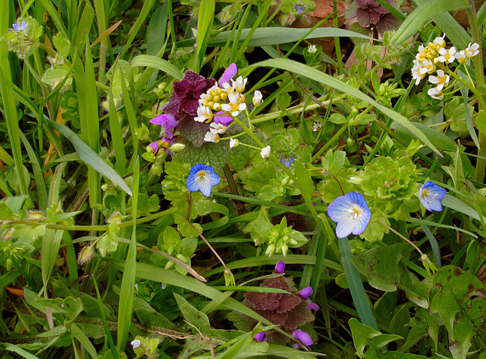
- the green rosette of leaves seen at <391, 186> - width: 15 millimetres
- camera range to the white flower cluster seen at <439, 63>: 140 millimetres
